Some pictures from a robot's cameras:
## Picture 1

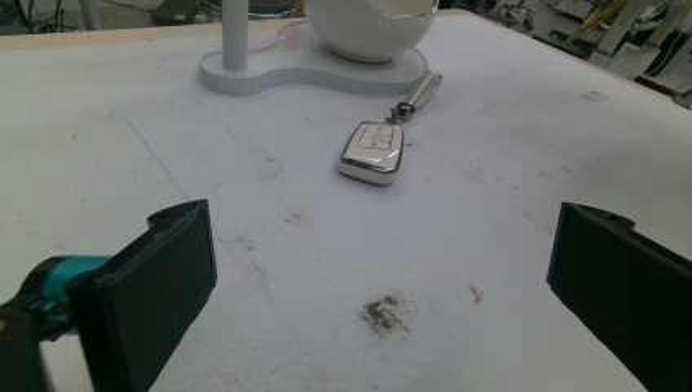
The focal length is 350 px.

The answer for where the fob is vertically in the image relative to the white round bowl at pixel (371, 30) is down.
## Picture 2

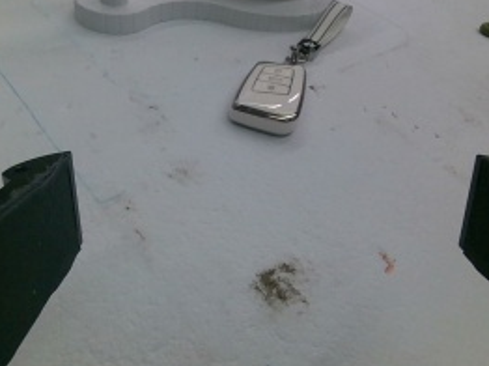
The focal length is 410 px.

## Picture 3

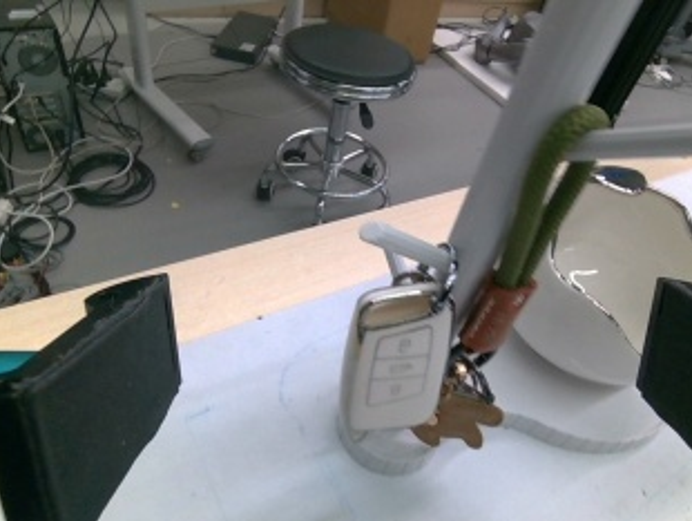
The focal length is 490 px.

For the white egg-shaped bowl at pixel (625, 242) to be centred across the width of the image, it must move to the left.
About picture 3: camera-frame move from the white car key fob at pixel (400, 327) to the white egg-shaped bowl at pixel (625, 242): 164mm to the right, 37mm up and 152mm forward
